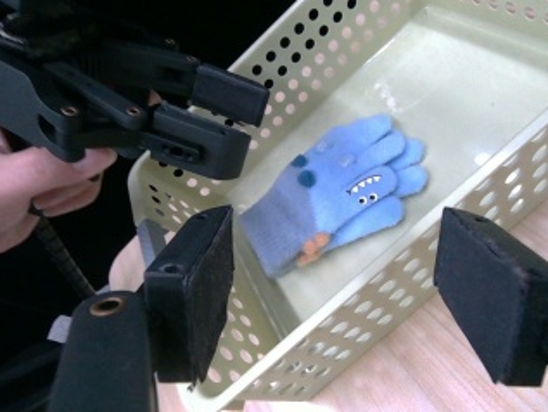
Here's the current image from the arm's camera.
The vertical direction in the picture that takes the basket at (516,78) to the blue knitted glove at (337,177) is down.
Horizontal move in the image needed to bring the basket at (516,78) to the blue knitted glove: left.
